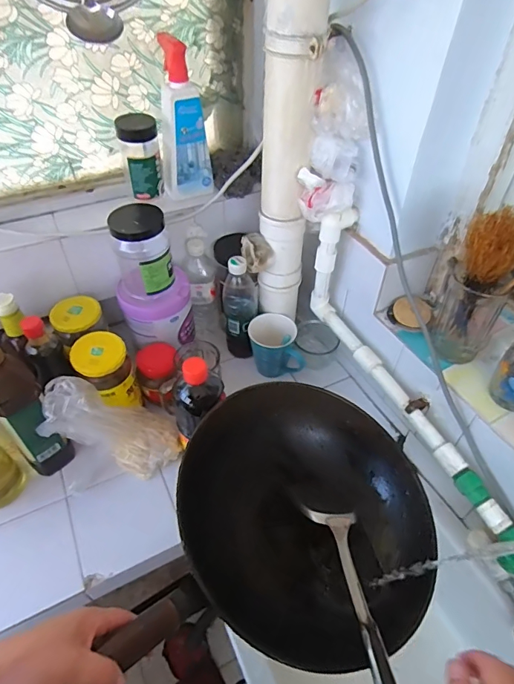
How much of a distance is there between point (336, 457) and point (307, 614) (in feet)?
0.69

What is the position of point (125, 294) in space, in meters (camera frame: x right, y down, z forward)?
(-0.229, -0.084, 0.762)

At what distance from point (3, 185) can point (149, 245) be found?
26.9cm

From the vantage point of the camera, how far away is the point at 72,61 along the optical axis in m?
0.65

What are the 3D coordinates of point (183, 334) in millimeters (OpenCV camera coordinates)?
(-138, -13, 824)

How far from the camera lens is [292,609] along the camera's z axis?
50.1 centimetres

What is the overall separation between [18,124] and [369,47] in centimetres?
52.8

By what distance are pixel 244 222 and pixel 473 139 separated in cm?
41.5

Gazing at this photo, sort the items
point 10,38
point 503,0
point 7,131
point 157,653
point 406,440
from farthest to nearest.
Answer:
point 157,653
point 406,440
point 7,131
point 10,38
point 503,0

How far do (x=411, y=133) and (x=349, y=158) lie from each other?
97 millimetres

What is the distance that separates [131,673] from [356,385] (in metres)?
0.94

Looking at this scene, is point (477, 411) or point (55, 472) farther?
point (55, 472)

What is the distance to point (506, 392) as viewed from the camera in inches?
22.90

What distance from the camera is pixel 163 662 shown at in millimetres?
1119

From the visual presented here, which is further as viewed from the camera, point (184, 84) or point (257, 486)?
point (184, 84)

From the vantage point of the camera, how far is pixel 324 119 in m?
0.60

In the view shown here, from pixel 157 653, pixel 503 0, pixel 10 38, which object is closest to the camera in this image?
pixel 503 0

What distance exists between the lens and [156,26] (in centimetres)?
67.3

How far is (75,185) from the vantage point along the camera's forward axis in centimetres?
77.3

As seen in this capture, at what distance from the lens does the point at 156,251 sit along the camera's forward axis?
70.5 centimetres

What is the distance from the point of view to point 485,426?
60.6cm

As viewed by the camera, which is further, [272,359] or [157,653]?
[157,653]

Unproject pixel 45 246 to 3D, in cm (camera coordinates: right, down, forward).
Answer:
(-34.8, -15.7, 71.9)
